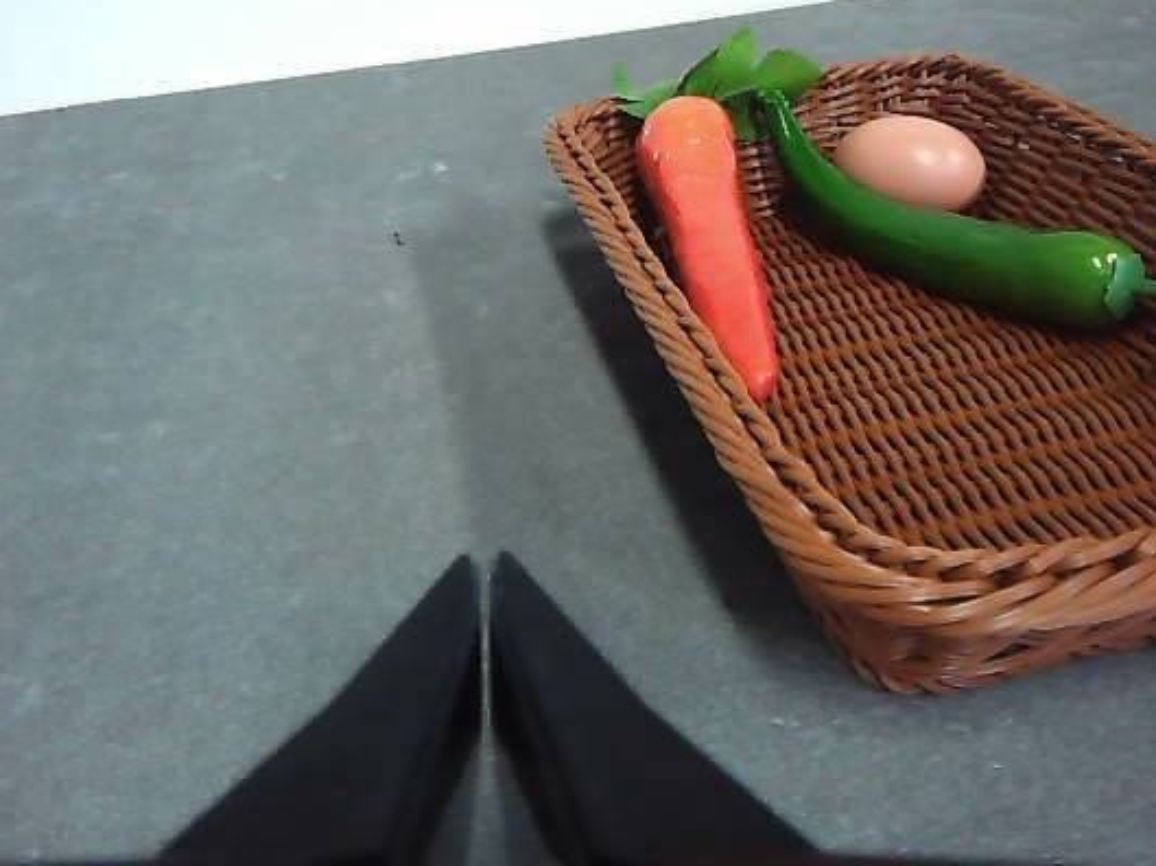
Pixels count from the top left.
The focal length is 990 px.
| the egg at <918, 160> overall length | 5.7 cm |
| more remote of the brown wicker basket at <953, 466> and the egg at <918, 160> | the egg |
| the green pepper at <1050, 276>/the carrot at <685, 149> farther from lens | the carrot |
